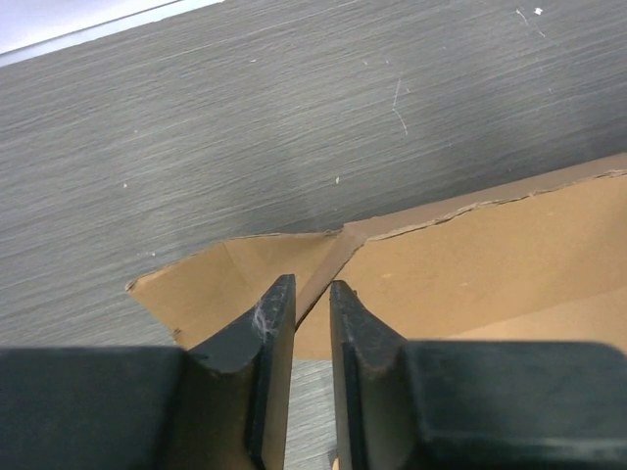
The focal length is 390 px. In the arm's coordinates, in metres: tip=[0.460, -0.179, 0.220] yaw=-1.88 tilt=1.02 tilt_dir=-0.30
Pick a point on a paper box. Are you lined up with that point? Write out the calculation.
Paper box: pixel (555, 258)
Where the gripper would land if lowered straight down: (314, 285)
Gap right in the image ~ 0.171 m
Gap up in the image ~ 0.019 m
Image right, in the arm's axes = (cos(yaw), sin(yaw)) = (cos(-1.88), sin(-1.88)) = (-0.304, -0.953)
Image up, in the arm's axes = (-sin(yaw), cos(yaw)) = (0.953, -0.304)
Move = gap right * image right + gap up * image up = 0.171 * (-0.304, -0.953) + 0.019 * (0.953, -0.304) = (-0.034, -0.169) m
New position = tip + move = (0.460, -0.179) + (-0.034, -0.169) = (0.426, -0.348) m
Distance to move = sqrt((-0.034)**2 + (-0.169)**2) = 0.172 m
Lined up (within 0.02 m)? 0.172 >= 0.02, so no
